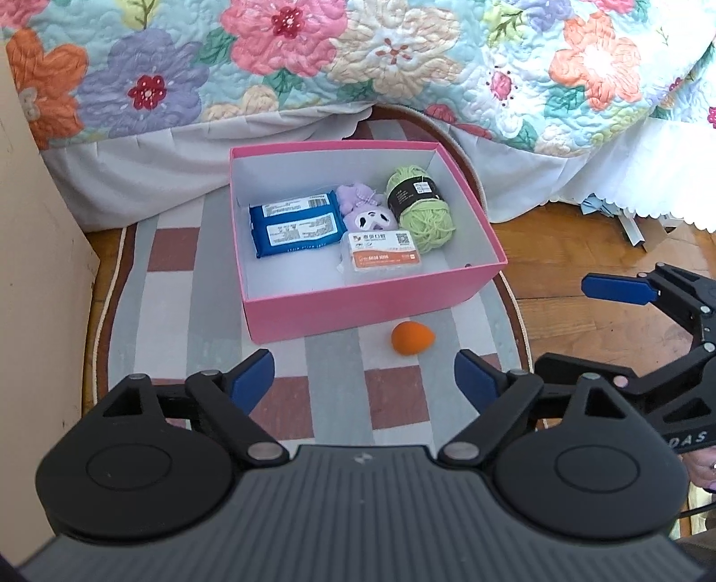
Looking through the camera, the surface at (441, 369) is about 38.8 cm away.
Going straight from the surface at (276, 335) to the surface at (638, 313) covers 74.2 cm.
The photo places the surface at (638, 313) at a depth of 55.3 cm.
The photo places the surface at (278, 384) at a depth of 33.6 cm.
The extra depth of the surface at (432, 331) over the surface at (276, 335) is 6.9 cm.
